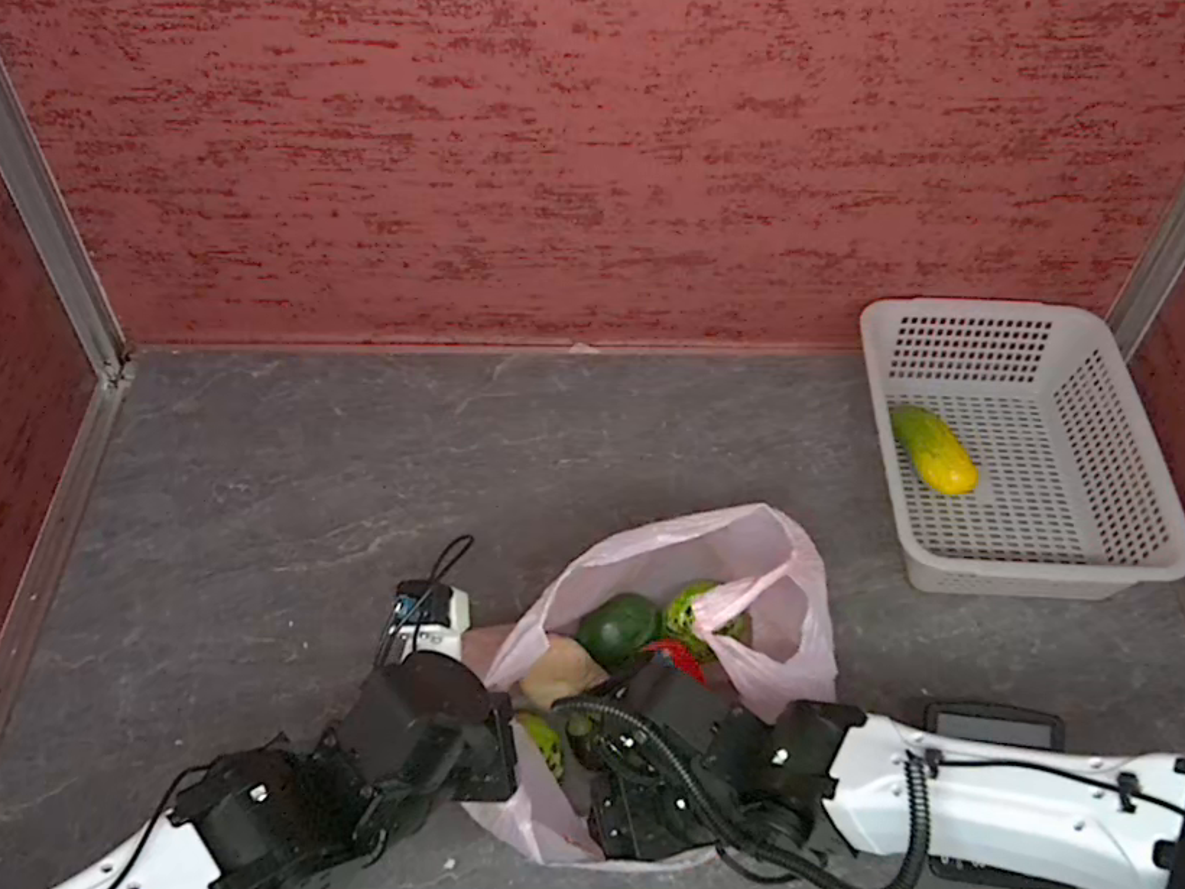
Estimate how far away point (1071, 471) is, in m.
1.12
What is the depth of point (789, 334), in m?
1.26
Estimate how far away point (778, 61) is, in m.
0.98
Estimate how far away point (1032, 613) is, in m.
1.02
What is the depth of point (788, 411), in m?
1.19
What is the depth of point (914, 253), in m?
1.17
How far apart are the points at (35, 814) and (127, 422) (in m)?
0.46
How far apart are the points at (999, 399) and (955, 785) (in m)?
0.75
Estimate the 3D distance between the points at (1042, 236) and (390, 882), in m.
0.94
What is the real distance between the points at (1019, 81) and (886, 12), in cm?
16.4
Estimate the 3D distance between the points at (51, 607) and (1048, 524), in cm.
100.8
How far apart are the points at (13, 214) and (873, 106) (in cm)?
87.5
